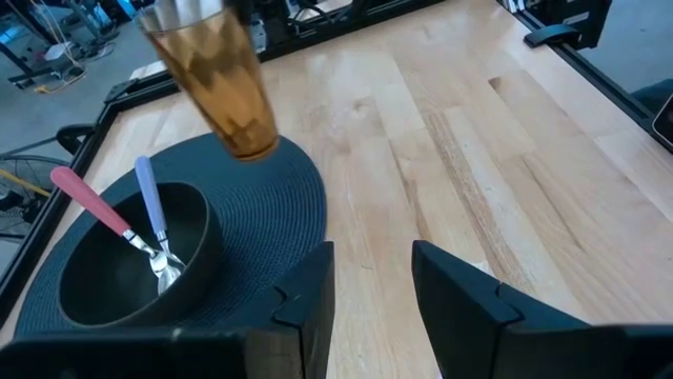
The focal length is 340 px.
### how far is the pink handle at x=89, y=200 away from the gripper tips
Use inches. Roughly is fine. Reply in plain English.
From the fingertips, the distance to the pink handle at x=89, y=200 comes to 13 inches.

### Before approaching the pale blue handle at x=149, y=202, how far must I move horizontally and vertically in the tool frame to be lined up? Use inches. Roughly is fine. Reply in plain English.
To center the pale blue handle at x=149, y=202 on the tool axis, the gripper moves 8 inches to the left and 3 inches down.

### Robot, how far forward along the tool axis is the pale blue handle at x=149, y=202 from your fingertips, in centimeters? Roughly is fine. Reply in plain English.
The forward offset of the pale blue handle at x=149, y=202 from the gripper's fingertips along the approach axis is 21 centimeters.

